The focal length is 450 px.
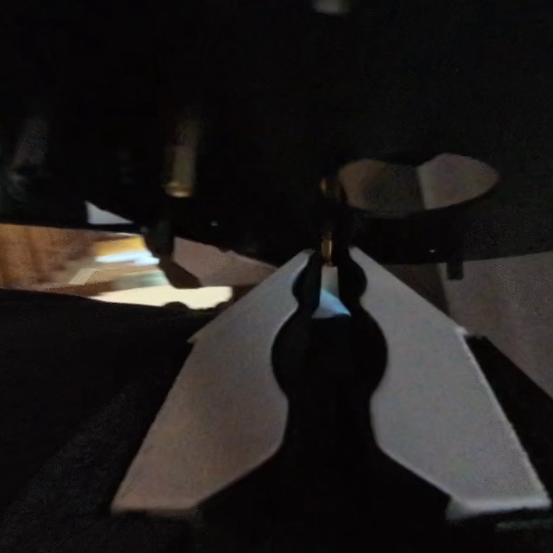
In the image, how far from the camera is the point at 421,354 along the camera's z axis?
87 millimetres

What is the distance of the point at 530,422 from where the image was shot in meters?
0.070

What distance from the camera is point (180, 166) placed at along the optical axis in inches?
3.40

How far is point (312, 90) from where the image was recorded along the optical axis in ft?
0.219

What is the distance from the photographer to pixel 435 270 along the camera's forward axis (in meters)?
0.237

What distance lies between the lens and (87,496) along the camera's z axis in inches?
2.67

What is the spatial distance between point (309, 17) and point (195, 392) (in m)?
0.062

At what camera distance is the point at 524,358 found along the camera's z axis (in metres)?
0.172

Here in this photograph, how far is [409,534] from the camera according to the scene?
0.217ft

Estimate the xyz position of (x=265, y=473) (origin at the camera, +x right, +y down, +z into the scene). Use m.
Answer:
(-0.001, 0.030, 0.068)

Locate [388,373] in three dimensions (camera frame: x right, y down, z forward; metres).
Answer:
(0.022, 0.019, 0.083)
